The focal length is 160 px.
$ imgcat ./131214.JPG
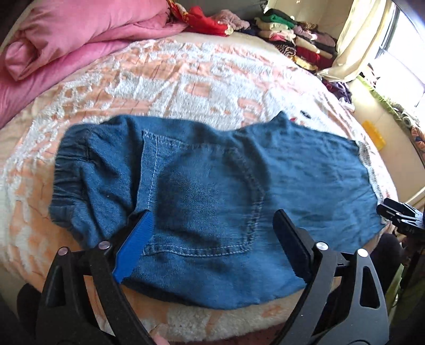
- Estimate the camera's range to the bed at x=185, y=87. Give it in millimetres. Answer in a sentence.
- From the viewpoint of this photo, the bed at x=185, y=87 is 254 millimeters away.
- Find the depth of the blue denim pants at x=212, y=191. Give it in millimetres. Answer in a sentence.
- Looking through the camera, the blue denim pants at x=212, y=191 are about 135 millimeters away.
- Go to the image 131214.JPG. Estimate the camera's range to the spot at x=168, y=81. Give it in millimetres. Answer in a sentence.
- The camera is separated from the spot at x=168, y=81 by 258 millimeters.
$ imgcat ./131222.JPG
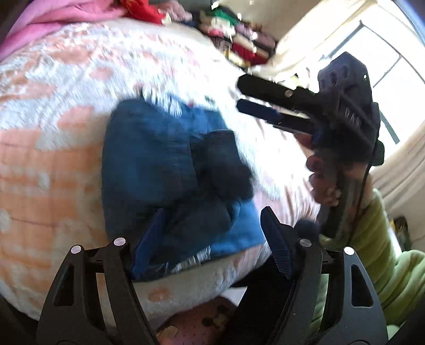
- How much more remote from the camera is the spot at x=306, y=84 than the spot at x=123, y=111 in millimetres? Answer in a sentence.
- The difference in camera distance, the spot at x=306, y=84 minus the spot at x=123, y=111, is 1488 millimeters.
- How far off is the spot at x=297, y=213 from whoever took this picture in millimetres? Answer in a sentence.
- The camera's distance to the spot at x=297, y=213 comes out to 343 millimeters.
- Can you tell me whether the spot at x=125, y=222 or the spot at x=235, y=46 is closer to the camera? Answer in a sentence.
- In the comparison between the spot at x=125, y=222 and the spot at x=235, y=46, the closer to the camera is the spot at x=125, y=222.
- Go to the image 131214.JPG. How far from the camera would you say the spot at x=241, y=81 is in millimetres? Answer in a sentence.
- The estimated depth of the spot at x=241, y=81 from the camera is 318 millimeters.
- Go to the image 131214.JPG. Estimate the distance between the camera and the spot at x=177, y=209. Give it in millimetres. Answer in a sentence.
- Judging by eye, the spot at x=177, y=209 is 115 millimeters from the camera.
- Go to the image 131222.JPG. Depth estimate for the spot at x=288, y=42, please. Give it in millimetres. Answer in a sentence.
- The spot at x=288, y=42 lies at roughly 1345 millimeters from the camera.
